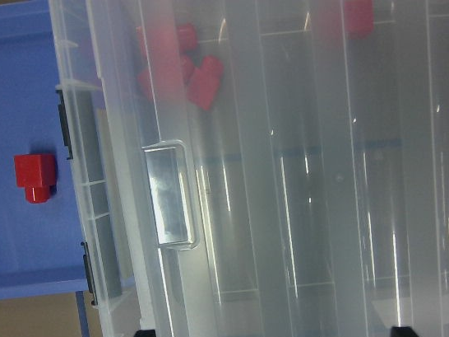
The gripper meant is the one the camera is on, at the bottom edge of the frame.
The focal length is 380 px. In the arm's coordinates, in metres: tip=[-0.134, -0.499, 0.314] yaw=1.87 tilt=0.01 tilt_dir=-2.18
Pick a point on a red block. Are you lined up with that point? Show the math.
Red block: pixel (35, 175)
Going straight down, the gripper lands at: (254, 218)
Error right in the picture ≈ -0.249 m
Error up in the picture ≈ 0.061 m
Picture right, in the arm's axes = (cos(yaw), sin(yaw)) = (cos(1.87), sin(1.87)) = (-0.295, 0.956)
Picture up, in the arm's axes = (-sin(yaw), cos(yaw)) = (-0.956, -0.295)
Move = error right × picture right + error up × picture up = -0.249 × (-0.295, 0.956) + 0.061 × (-0.956, -0.295) = (0.015, -0.256) m
Goal = tip + move = (-0.134, -0.499) + (0.015, -0.256) = (-0.119, -0.755) m
Length of the move = √(0.015² + (-0.256)²) = 0.256 m
Lined up (within 0.02 m)? 0.256 ≥ 0.02, so no
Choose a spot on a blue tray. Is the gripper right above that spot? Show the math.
Blue tray: pixel (9, 99)
Going straight down, the gripper lands at: (254, 218)
Error right in the picture ≈ -0.287 m
Error up in the picture ≈ 0.150 m
Picture right, in the arm's axes = (cos(yaw), sin(yaw)) = (cos(1.87), sin(1.87)) = (-0.295, 0.956)
Picture up, in the arm's axes = (-sin(yaw), cos(yaw)) = (-0.956, -0.295)
Move = error right × picture right + error up × picture up = -0.287 × (-0.295, 0.956) + 0.150 × (-0.956, -0.295) = (-0.059, -0.319) m
Goal = tip + move = (-0.134, -0.499) + (-0.059, -0.319) = (-0.193, -0.818) m
Length of the move = √((-0.059)² + (-0.319)²) = 0.324 m
Lined up (within 0.02 m)? 0.324 ≥ 0.02, so no
